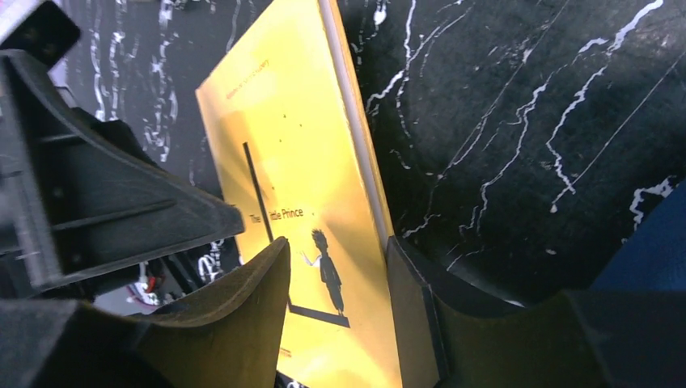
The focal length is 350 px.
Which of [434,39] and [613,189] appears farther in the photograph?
[434,39]

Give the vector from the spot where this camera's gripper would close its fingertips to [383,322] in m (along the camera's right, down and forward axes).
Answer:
(0.026, 0.038, 0.005)

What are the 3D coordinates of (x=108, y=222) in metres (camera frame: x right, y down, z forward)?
(-0.110, 0.012, 0.162)

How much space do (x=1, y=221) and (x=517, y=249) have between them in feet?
0.796

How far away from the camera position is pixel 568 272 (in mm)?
136

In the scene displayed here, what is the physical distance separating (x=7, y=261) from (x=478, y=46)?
40.5 centimetres

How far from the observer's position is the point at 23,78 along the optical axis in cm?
14.5

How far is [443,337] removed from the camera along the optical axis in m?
0.067

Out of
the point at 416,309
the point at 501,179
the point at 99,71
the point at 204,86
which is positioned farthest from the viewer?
the point at 99,71

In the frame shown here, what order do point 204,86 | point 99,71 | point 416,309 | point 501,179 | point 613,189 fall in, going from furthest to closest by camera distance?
point 99,71 > point 204,86 > point 501,179 > point 613,189 > point 416,309

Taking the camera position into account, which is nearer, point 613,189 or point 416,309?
point 416,309

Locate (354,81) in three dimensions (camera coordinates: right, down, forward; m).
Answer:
(0.005, -0.048, 0.144)

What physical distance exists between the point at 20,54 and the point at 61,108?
0.025m

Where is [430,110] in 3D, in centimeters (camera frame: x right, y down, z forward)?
(3.9, -3.9, 15.7)

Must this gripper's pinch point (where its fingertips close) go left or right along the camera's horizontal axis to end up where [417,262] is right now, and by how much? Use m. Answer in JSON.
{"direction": "right", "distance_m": 0.030}

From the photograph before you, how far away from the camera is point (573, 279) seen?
13.5cm

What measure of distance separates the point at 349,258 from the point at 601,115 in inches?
4.36

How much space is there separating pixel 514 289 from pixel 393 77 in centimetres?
11.0

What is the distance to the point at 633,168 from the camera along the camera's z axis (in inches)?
4.58

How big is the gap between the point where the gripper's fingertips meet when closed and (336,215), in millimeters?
16

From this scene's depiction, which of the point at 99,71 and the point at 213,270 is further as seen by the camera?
the point at 99,71

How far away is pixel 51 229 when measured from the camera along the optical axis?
0.474ft

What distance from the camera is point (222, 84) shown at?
0.215 meters

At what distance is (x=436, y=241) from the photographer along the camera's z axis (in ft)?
0.561

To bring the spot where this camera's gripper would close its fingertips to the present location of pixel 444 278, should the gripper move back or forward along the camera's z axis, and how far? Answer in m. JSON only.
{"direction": "back", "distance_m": 0.056}

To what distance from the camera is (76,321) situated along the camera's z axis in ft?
0.109

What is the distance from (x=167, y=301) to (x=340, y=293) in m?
0.299
